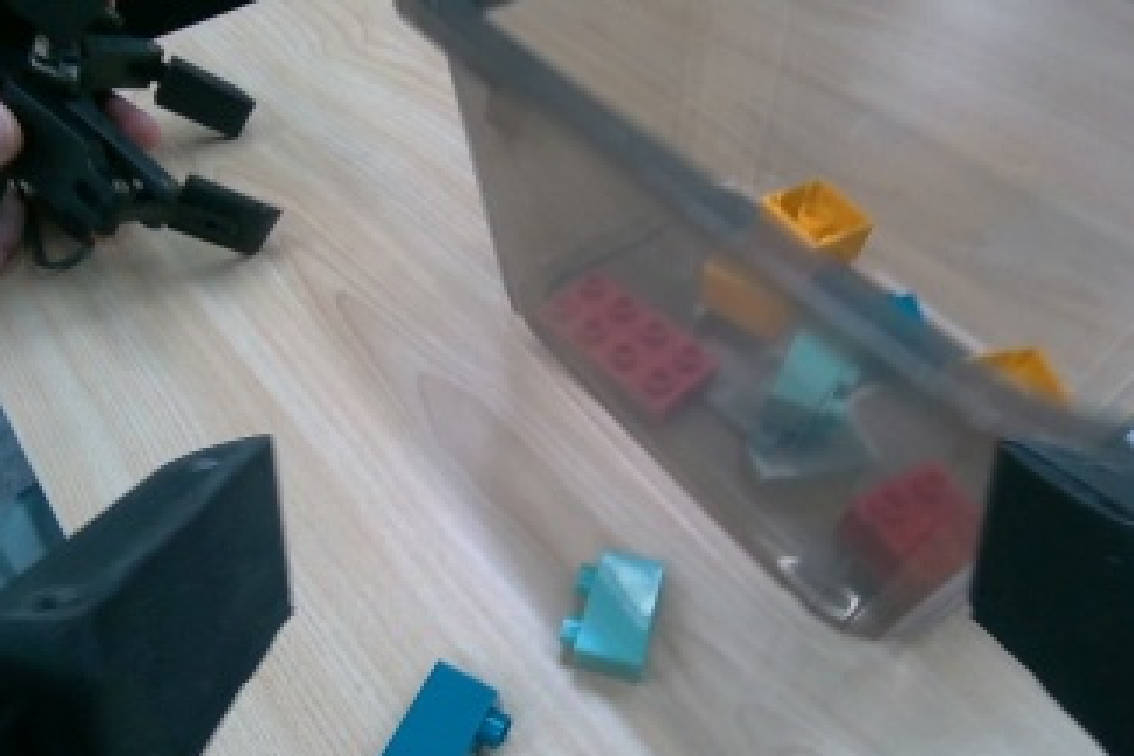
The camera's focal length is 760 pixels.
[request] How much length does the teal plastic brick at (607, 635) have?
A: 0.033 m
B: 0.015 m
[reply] A
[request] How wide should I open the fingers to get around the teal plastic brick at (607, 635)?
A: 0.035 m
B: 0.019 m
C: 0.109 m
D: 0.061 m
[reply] B
